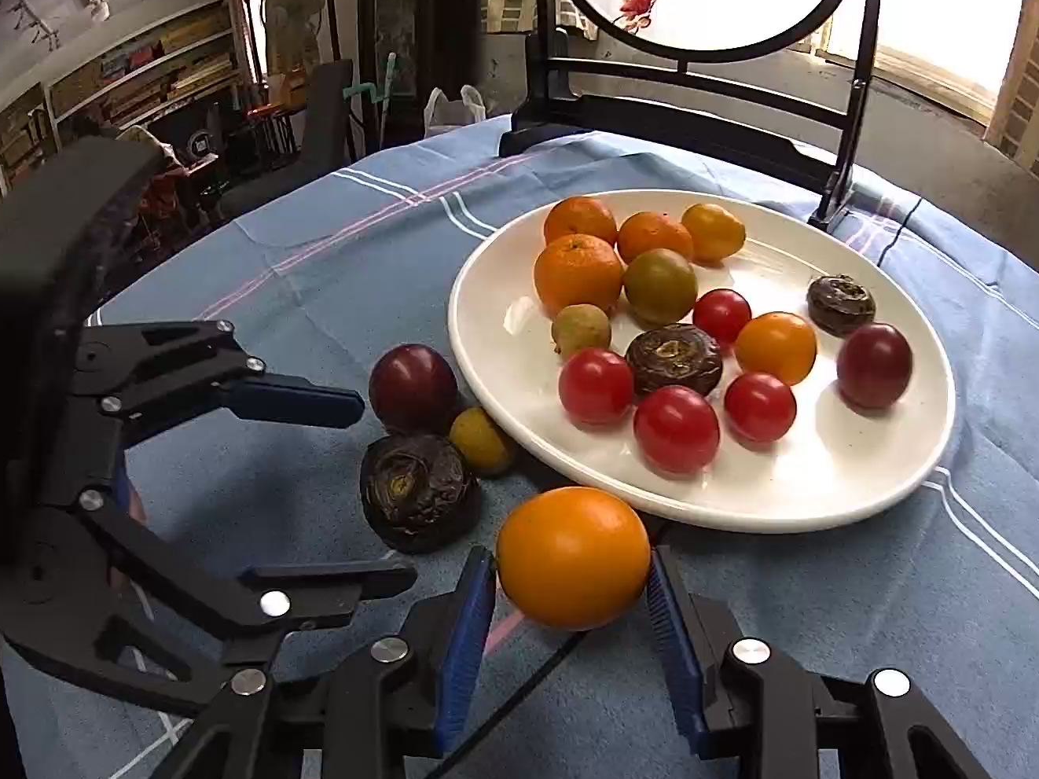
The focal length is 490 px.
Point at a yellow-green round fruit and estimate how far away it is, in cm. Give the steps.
Pixel: (488, 450)
Endpoints: (456, 416), (506, 470)
Apparent span = sqrt((506 - 456)**2 + (470 - 416)**2) = 74 px
True span ~ 2.8 cm
Depth = focal length * true span / apparent span = 490 * 2.8 / 74 = 18.5 cm
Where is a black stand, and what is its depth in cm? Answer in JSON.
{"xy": [553, 112], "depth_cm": 47.1}
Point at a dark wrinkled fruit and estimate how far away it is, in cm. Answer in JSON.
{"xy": [418, 489], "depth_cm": 15.6}
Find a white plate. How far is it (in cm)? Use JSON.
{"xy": [842, 464], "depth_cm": 18.3}
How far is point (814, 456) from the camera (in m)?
0.188
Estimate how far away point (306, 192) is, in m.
0.410
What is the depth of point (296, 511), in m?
0.177
